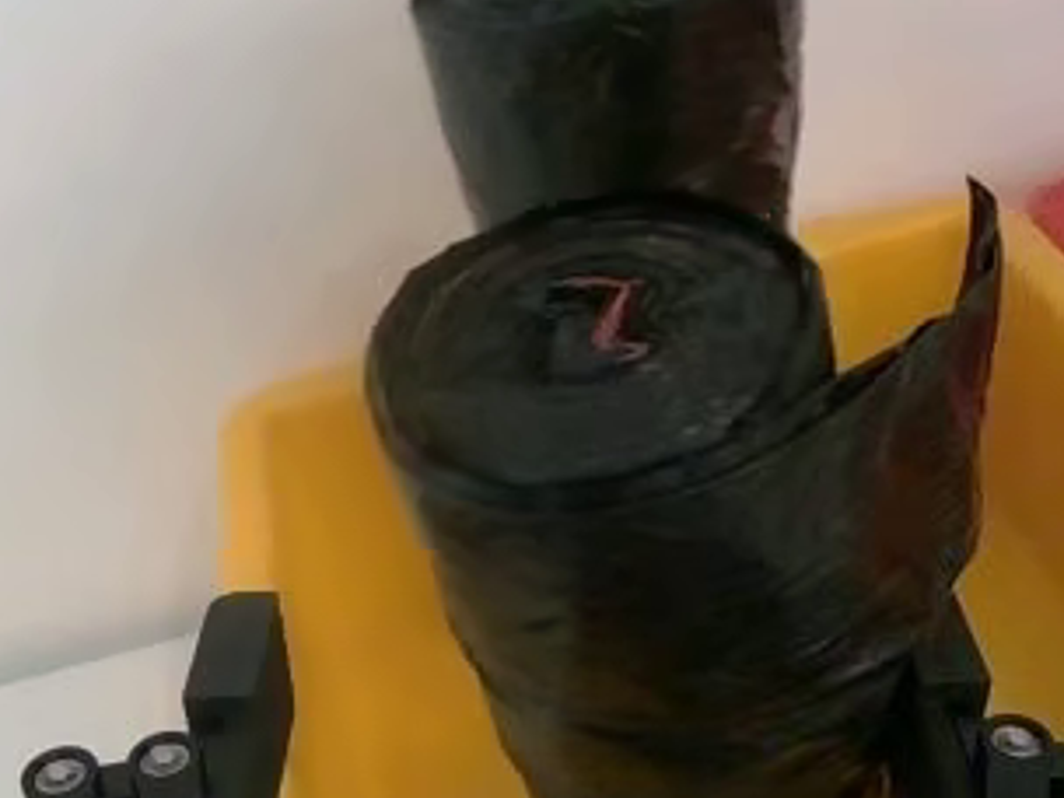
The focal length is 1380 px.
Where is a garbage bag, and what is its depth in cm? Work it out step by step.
Pixel: (610, 54)
Edge pixels: (425, 58), (796, 54)
Apparent size = sqrt((796 - 425)^2 + (58 - 54)^2) = 371 px
Actual size: about 5.7 cm
Distance = focal length * actual size / apparent size = 1380 * 5.7 / 371 = 21.2 cm
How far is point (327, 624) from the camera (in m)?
0.304
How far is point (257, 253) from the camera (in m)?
0.283
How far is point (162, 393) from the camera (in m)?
0.305
